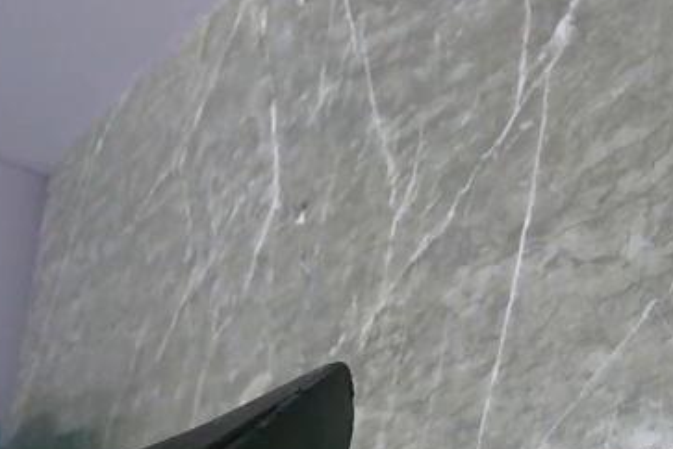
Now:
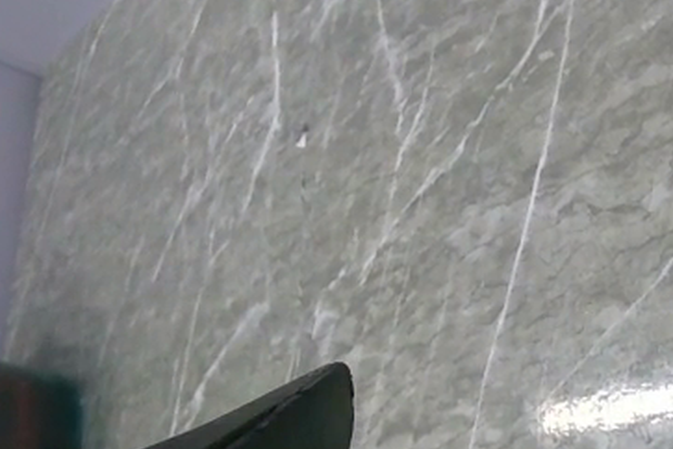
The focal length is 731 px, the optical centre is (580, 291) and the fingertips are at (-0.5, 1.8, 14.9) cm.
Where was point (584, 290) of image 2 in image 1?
[572, 337]
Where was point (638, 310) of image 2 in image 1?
[623, 352]
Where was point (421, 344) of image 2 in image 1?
[420, 400]
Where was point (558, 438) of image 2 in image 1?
out of view
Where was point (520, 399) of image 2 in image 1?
[515, 446]
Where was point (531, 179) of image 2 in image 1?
[517, 238]
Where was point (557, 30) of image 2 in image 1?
[535, 102]
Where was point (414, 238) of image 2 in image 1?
[409, 301]
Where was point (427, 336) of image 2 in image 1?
[425, 393]
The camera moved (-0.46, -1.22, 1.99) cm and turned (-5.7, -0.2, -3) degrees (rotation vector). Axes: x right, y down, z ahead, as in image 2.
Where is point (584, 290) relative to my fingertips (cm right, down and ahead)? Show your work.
Match in image 1: (572, 337)
Lens distortion: small
Corrected for the turn = (572, 337) rotated by (5.7, 0.2, 3) degrees = (574, 264)
Shift in y = 264 − 290 = -26 px
Pixels from centre = 264 − 291 = -27 px
Depth = (focal length × move down − pixels from centre × move ahead) / shift = (731 × (-1.22) − (-27) × 1.99) / (-26) = (-891.82 − (-53.73)) / (-26) = -838.09 / (-26) = 32.2 cm
Right of the camera = (x − centre x) × depth / focal length = (584 − 580) × 32.2 / 731 = 0.2 cm
Down from the camera = (y − centre y) × depth / focal length = (290 − 291) × 32.2 / 731 = 0.0 cm
Offset = (right, down, depth) − fingertips = (0.2, 0.0, 32.2) − (-0.5, 1.8, 14.9) = (0.7, -1.8, 17.3) cm
Between the fingers? no
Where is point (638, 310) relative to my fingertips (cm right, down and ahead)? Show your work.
Match in image 1: (623, 352)
Lens distortion: small
Corrected for the turn = (623, 352) rotated by (5.7, 0.2, 3) degrees = (624, 281)
Shift in y = 281 − 310 = -29 px
Pixels from centre = 281 − 291 = -10 px
Depth = (focal length × move down − pixels from centre × move ahead) / shift = (731 × (-1.22) − (-10) × 1.99) / (-29) = (-891.82 − (-19.9)) / (-29) = -871.92 / (-29) = 30.1 cm
Right of the camera = (x − centre x) × depth / focal length = (638 − 580) × 30.1 / 731 = 2.4 cm
Down from the camera = (y − centre y) × depth / focal length = (310 − 291) × 30.1 / 731 = 0.8 cm
Offset = (right, down, depth) − fingertips = (2.4, 0.8, 30.1) − (-0.5, 1.8, 14.9) = (2.9, -1.0, 15.2) cm
Between the fingers? no
